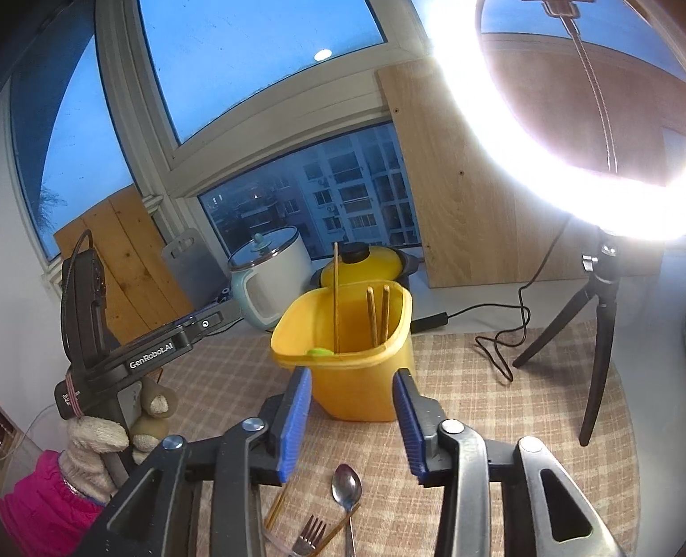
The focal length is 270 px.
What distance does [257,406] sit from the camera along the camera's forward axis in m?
0.386

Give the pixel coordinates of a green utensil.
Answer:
(318, 353)

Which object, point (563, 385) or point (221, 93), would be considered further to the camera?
point (221, 93)

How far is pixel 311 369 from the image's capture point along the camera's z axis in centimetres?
25.2

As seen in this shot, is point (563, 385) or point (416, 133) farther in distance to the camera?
point (416, 133)

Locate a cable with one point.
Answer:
(502,335)

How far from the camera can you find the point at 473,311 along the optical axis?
0.416 m

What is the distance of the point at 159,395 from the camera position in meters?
0.174

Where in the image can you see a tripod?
(604, 332)

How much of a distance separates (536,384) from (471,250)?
0.258 meters

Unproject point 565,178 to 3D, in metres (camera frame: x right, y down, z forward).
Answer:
(0.361, -0.176, 0.317)

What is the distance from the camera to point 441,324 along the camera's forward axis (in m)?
0.397

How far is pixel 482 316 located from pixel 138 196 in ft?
2.759

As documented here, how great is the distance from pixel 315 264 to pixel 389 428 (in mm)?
484

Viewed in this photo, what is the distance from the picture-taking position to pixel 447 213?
433 mm

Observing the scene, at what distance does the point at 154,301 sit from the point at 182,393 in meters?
0.269

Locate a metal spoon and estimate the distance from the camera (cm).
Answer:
[346,491], 23.0 cm

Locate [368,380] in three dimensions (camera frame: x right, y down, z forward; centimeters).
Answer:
(2.4, 9.6, 24.5)

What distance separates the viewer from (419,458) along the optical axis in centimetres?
6.3

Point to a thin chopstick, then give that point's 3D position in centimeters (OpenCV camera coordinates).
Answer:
[335,294], at (-0.9, 1.9, 32.8)

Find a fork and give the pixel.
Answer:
[308, 537]

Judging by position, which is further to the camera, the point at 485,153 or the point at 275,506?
the point at 485,153

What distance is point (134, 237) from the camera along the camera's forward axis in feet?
1.815
